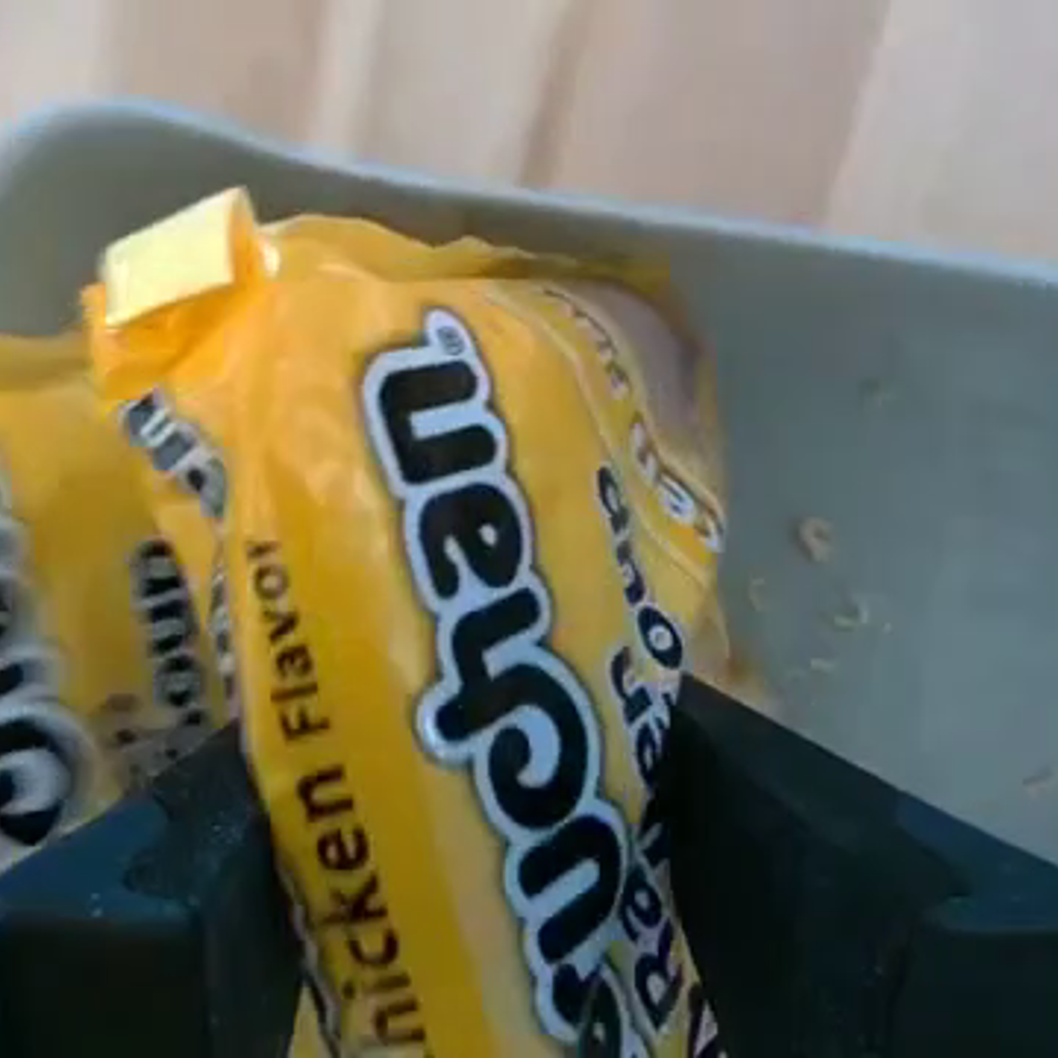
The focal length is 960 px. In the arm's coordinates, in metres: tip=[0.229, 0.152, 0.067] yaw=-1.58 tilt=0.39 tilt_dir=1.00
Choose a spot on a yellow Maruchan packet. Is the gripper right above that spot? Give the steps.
Yellow Maruchan packet: pixel (448, 592)
Going straight down, the gripper lands at: (484, 704)
Gap right in the picture ≈ 0.004 m
Gap up in the picture ≈ 0.019 m
Picture right, in the arm's axes = (cos(yaw), sin(yaw)) = (cos(-1.58), sin(-1.58)) = (-0.009, -1.000)
Picture up, in the arm's axes = (-sin(yaw), cos(yaw)) = (1.000, -0.009)
Move = gap right * picture right + gap up * picture up = 0.004 * (-0.009, -1.000) + 0.019 * (1.000, -0.009) = (0.019, -0.004) m
Target = tip + move = (0.229, 0.152) + (0.019, -0.004) = (0.248, 0.148) m
Length of the move = sqrt(0.019^2 + (-0.004)^2) = 0.019 m
Lined up (within 0.02 m)? 0.019 < 0.02, so yes
